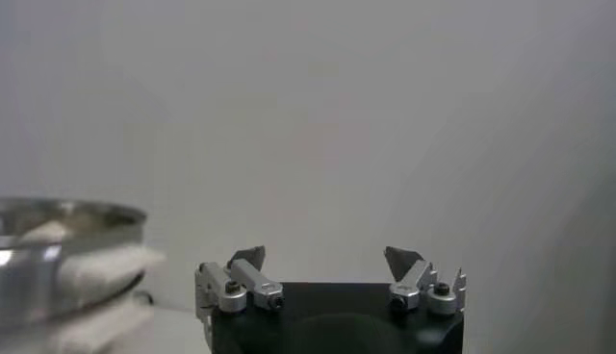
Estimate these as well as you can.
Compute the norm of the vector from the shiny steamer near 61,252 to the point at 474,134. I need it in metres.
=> approximately 0.614 metres
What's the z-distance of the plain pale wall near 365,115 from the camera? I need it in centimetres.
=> approximately 59.2 centimetres
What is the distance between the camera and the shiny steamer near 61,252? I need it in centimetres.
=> approximately 26.6 centimetres
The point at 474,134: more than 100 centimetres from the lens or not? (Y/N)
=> N
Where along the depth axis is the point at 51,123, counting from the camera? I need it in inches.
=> approximately 26.4 inches
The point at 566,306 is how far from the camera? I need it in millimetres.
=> approximately 561 millimetres
